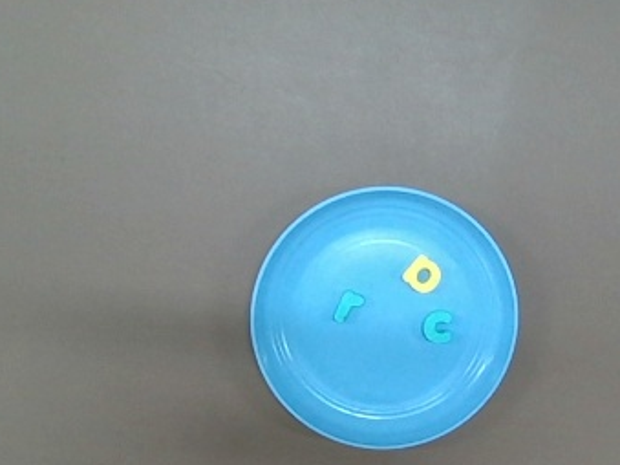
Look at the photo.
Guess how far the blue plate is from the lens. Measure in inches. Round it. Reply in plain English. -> Around 21 in.
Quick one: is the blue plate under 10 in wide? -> Yes.
